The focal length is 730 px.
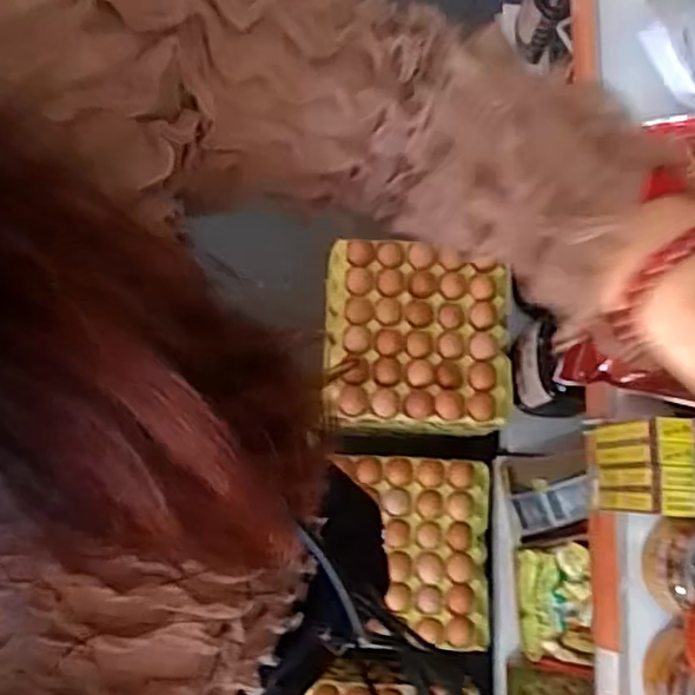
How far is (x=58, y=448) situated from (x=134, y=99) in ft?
0.345

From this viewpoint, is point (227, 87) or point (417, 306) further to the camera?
point (417, 306)

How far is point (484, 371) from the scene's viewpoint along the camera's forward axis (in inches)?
46.24

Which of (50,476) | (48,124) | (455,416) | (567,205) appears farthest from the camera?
(455,416)

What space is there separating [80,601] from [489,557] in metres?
1.063

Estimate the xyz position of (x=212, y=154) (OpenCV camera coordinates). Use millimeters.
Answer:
(-48, -69, 262)

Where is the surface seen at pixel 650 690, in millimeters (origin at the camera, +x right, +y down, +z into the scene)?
(322, 365, 778)

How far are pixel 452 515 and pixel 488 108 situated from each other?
98.4 centimetres

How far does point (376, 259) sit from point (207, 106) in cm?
97.4

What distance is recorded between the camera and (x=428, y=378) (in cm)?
116.7

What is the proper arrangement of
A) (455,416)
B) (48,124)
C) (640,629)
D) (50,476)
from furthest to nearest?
(455,416) → (640,629) → (50,476) → (48,124)

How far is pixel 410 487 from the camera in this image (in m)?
1.226

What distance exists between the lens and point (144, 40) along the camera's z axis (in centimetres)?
22.1

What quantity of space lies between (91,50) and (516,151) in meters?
0.171

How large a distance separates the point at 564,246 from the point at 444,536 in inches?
39.12

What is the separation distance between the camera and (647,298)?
0.261m

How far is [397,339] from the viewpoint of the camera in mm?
1186

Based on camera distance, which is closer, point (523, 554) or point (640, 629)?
point (640, 629)

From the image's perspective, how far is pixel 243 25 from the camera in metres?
0.256

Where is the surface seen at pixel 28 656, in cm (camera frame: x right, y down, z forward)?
(-10.1, 9.8, 23.1)

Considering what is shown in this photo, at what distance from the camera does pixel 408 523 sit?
3.991 ft

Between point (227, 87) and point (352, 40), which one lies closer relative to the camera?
point (227, 87)

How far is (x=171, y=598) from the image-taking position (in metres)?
0.268
